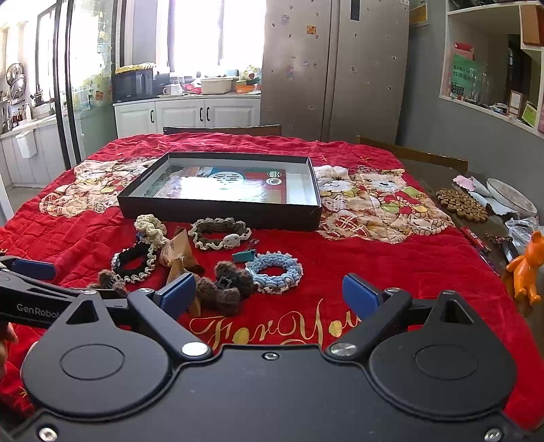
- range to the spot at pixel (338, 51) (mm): 1250
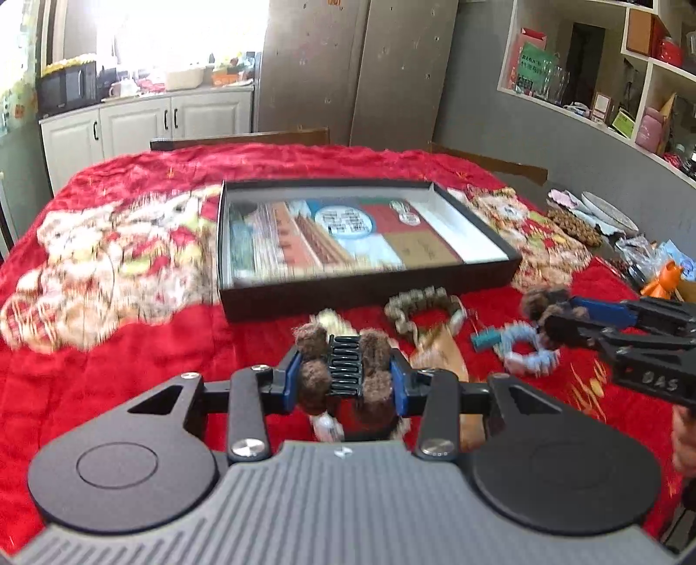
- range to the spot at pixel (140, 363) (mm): 207
